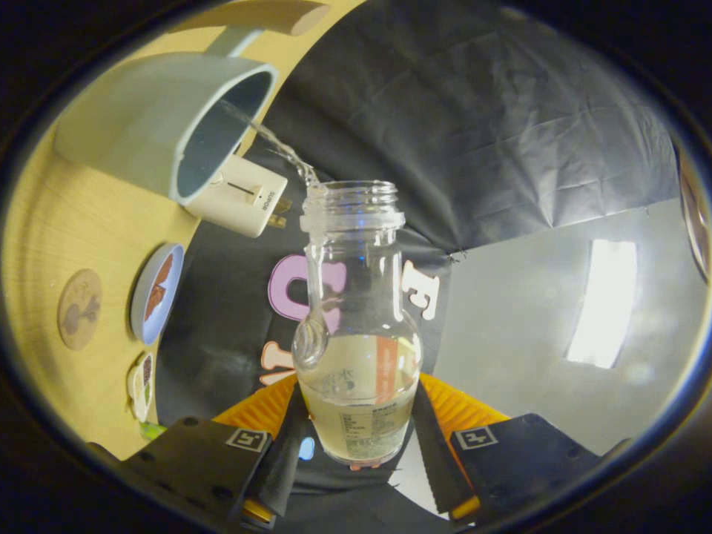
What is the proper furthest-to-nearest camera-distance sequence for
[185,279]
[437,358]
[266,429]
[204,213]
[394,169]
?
[437,358] > [394,169] > [185,279] > [204,213] > [266,429]

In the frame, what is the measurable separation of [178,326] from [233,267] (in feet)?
1.048

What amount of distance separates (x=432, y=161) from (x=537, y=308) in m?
1.391

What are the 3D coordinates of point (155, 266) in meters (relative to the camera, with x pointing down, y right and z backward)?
(-0.005, -0.294, -0.266)

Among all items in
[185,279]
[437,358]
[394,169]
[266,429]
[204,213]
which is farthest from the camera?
[437,358]

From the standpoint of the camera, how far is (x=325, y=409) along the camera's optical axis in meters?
0.095

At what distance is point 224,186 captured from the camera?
35.3cm

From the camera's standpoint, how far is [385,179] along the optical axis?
0.960 m

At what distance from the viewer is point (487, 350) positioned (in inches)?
56.93

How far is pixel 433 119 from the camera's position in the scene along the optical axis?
688 millimetres

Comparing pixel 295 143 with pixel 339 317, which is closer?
pixel 339 317

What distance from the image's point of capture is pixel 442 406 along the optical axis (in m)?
0.092

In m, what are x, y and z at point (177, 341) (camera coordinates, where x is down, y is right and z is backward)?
(0.275, -0.598, -0.613)

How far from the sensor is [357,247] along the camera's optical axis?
9.1cm

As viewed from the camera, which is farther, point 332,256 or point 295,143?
point 295,143

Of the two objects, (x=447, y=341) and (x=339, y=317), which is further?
(x=447, y=341)

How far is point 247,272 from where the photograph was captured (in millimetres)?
825

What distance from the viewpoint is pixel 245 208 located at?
381mm

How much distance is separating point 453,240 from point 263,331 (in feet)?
3.929

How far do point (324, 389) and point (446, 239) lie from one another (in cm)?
141.4

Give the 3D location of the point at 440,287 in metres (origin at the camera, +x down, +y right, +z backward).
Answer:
(0.144, 0.526, -1.456)

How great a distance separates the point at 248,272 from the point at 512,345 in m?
1.713

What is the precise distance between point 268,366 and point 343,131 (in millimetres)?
987
